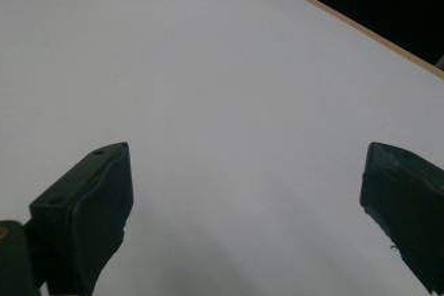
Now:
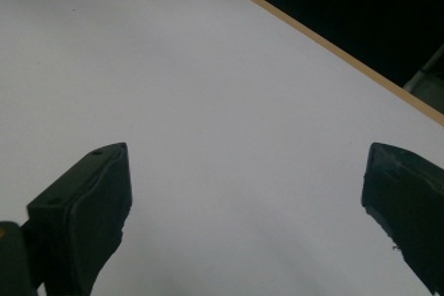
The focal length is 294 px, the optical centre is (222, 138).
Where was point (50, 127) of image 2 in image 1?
[58, 113]
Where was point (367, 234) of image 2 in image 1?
hidden
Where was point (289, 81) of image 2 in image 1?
[316, 61]
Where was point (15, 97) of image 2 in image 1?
[20, 83]
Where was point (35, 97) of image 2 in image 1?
[42, 82]
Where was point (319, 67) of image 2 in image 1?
[347, 46]
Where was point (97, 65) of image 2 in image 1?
[108, 47]
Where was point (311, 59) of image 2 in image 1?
[338, 38]
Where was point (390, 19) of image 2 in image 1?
out of view
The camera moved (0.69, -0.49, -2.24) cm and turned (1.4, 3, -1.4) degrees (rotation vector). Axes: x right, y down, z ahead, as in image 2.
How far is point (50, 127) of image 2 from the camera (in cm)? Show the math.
In image 1: (58, 113)
Lens distortion: small
With the camera's turn undone = (58, 113) rotated by (-1.4, -3, 1.4) degrees = (38, 115)
Parallax in x = 38 - 50 = -12 px
Pixels from centre = 38 - 222 = -184 px
Depth = (focal length * move right - pixels from centre * move ahead) / parallax = (294 * 0.69 - (-184) * (-2.24)) / (-12) = (202.86 - 412.16) / (-12) = -209.3 / (-12) = 17.4 cm
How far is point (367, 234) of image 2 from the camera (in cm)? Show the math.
In image 1: hidden, so can't triangulate
Depth by eye ≈ 19.6 cm
